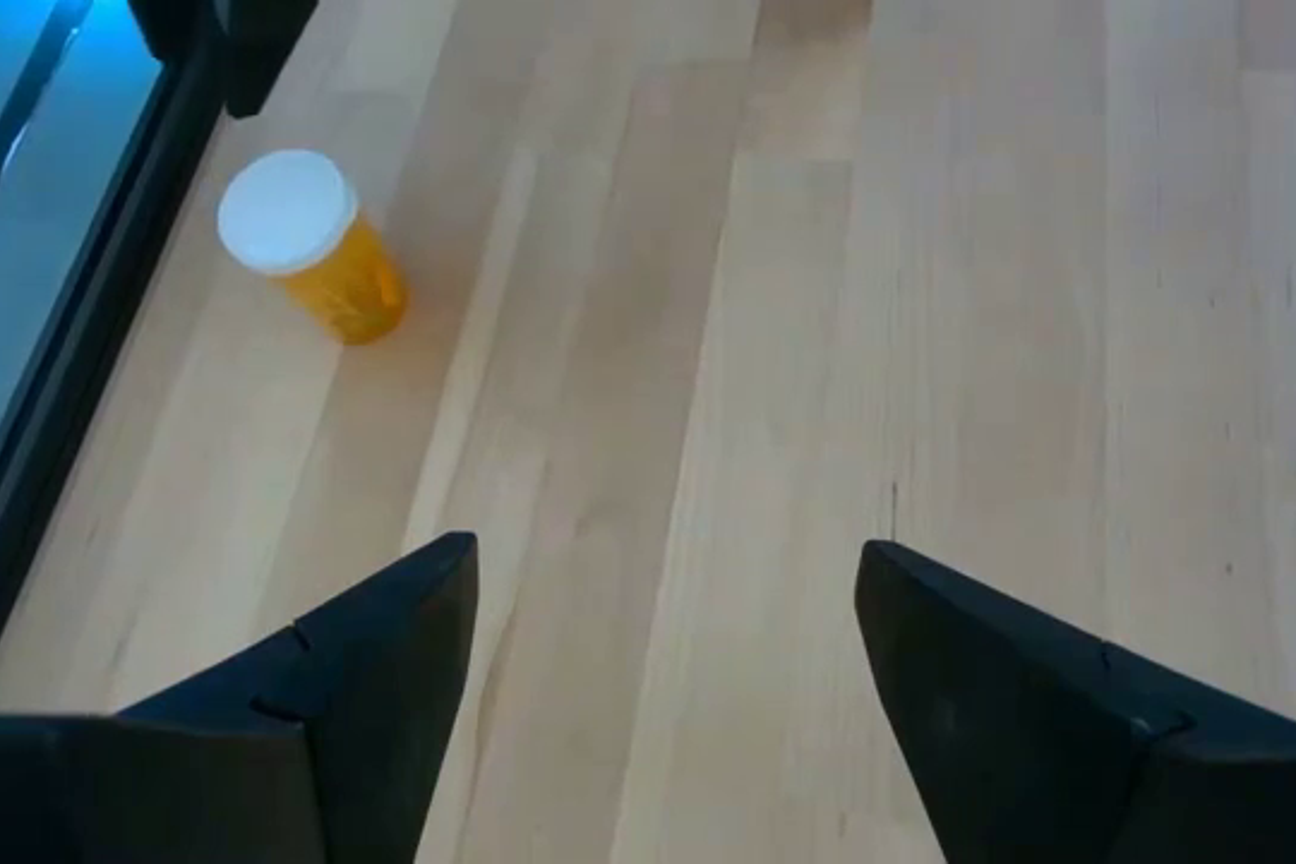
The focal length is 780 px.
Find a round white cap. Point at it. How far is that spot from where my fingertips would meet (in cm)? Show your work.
Where the fingertips would meet: pixel (672, 574), depth ≈ 11.0 cm
Round white cap: pixel (291, 202), depth ≈ 25.9 cm
Ahead = object depth - fingertip depth = 25.9 - 11.0 = 14.9 cm
Right of the fingertips ≈ -11.3 cm
Down from the fingertips ≈ -9.8 cm
Distance = √(ahead² + right² + down²) = √(14.9² + (-11.3)² + (-9.8)²) = 21.1 cm
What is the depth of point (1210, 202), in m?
0.28
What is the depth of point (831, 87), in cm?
32.2
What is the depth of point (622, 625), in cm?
26.4
